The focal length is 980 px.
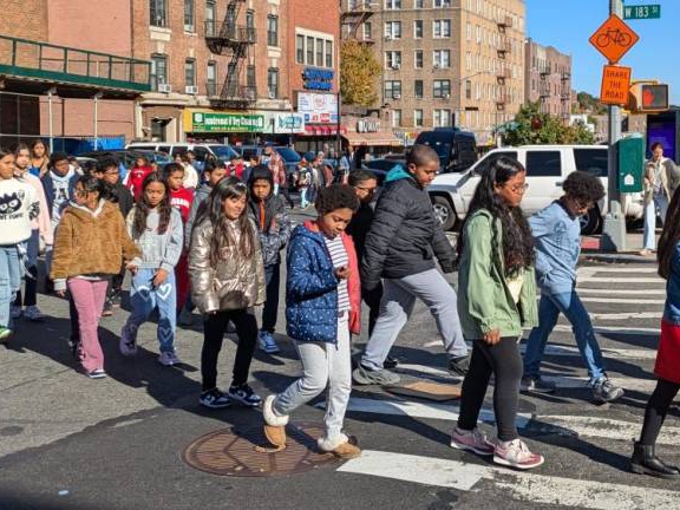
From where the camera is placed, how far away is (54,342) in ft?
31.8

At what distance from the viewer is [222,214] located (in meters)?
6.90

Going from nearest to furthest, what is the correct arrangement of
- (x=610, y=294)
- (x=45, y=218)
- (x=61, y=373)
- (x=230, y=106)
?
1. (x=61, y=373)
2. (x=45, y=218)
3. (x=610, y=294)
4. (x=230, y=106)

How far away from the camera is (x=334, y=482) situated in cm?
544

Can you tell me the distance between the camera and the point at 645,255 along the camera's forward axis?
1612cm

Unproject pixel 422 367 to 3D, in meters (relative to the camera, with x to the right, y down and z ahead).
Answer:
(0.72, 0.99, 8.53)

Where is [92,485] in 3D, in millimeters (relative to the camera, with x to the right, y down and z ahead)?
(-1378, 1288, 5511)

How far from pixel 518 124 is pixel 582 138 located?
15.1 metres

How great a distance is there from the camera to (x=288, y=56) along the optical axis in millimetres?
58425

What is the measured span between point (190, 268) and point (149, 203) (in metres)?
2.07

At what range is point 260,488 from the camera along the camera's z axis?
540 cm

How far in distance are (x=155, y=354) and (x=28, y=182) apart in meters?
2.37

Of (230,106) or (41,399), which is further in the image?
(230,106)

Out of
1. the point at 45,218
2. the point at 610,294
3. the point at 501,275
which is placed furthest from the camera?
the point at 610,294

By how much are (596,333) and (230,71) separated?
150ft

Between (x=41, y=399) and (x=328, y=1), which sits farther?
(x=328, y=1)

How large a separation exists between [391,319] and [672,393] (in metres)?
2.91

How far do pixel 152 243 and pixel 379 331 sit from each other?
7.36 feet

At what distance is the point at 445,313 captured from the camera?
26.0 feet

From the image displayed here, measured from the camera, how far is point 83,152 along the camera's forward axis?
1231 inches

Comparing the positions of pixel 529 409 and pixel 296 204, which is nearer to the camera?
pixel 529 409

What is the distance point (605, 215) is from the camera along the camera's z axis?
1822 centimetres

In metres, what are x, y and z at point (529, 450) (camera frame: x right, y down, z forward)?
(1.15, 1.19, 5.89)
